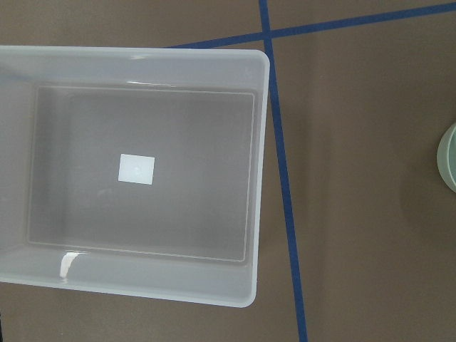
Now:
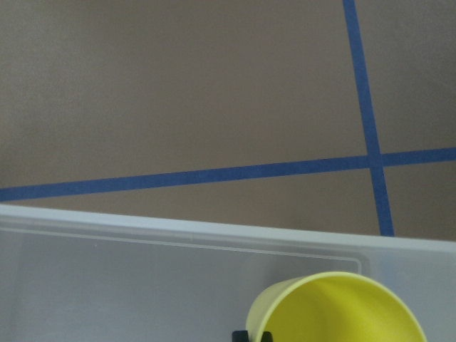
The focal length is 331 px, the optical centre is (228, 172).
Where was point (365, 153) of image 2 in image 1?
[261, 31]
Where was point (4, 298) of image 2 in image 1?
[62, 124]
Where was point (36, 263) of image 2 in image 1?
[76, 104]
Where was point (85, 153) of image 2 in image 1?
[97, 42]
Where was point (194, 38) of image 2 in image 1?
out of view
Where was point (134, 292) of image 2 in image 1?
[129, 117]
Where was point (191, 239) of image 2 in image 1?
[158, 87]
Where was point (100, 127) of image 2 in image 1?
[104, 26]
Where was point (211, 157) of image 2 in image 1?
[169, 39]
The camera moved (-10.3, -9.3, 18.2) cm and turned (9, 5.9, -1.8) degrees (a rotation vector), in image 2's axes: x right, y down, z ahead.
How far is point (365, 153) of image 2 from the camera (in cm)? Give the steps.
Same point in image 1: (261, 31)
Lens distortion: small
Without the rotation = (261, 31) rotated by (-9, -5.9, 1.8) degrees = (229, 90)
Parallax in x = 229 - 365 = -136 px
Pixels from centre = 229 - 228 = 1 px
Depth = (focal length * move right - pixels from centre * move ahead) / parallax = (331 * (-10.3) - 1 * 18.2) / (-136) = (-3409.3 - 18.2) / (-136) = -3427.5 / (-136) = 25.2 cm
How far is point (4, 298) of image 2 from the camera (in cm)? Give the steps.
Same point in image 1: (62, 124)
Lens distortion: small
Without the rotation = (62, 124) rotated by (-9, -5.9, 1.8) degrees = (20, 169)
Parallax in y = 169 - 298 = -129 px
Pixels from centre = 169 - 172 = -3 px
Depth = (focal length * move down - pixels from centre * move ahead) / parallax = (331 * (-9.3) - (-3) * 18.2) / (-129) = (-3078.3 - (-54.6)) / (-129) = -3023.7 / (-129) = 23.4 cm
